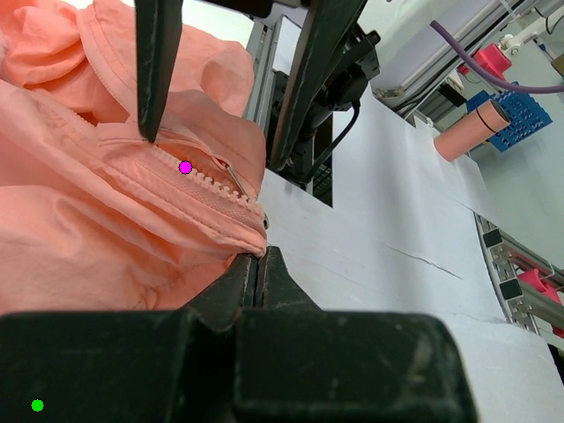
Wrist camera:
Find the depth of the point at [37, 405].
The point at [37, 405] is at a depth of 2.9 cm.

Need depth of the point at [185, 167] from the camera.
The point at [185, 167] is at a depth of 12.6 cm.

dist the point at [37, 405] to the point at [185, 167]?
The direct distance between the point at [37, 405] and the point at [185, 167] works out to 10.3 cm.

